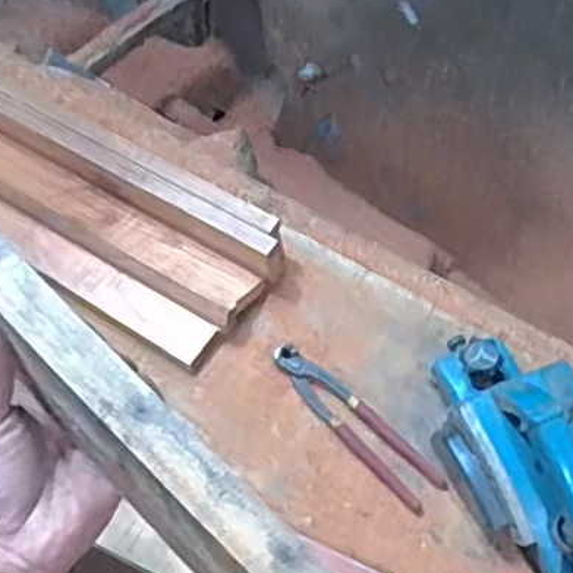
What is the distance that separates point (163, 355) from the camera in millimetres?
943

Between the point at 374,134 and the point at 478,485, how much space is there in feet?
4.846

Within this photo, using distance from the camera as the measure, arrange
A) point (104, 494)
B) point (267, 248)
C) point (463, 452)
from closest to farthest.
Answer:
1. point (104, 494)
2. point (463, 452)
3. point (267, 248)

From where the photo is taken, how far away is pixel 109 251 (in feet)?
3.227

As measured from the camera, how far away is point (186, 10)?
1674 millimetres

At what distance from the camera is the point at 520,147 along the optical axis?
2130 mm

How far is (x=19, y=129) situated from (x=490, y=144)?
1.378 metres

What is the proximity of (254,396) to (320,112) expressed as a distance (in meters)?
1.387

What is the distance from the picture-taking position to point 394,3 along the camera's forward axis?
7.665ft

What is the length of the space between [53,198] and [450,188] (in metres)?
1.257

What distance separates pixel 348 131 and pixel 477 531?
1.469m

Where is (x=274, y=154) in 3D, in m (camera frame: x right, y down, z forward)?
(-0.023, -0.269, 1.720)

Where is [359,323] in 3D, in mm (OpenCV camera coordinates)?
(83, 42, 949)

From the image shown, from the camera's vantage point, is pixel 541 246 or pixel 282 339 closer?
pixel 282 339

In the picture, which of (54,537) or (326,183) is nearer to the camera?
(54,537)

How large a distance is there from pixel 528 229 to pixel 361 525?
1.341m

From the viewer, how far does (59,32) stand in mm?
1794

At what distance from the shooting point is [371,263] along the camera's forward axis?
99.5 cm

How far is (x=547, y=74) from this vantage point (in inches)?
87.48

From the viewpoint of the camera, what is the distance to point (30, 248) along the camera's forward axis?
1.005m

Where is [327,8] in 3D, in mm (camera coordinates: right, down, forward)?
(113, -763, 2298)

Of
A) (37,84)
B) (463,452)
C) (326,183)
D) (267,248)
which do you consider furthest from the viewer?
(326,183)

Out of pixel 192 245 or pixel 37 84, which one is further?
pixel 37 84
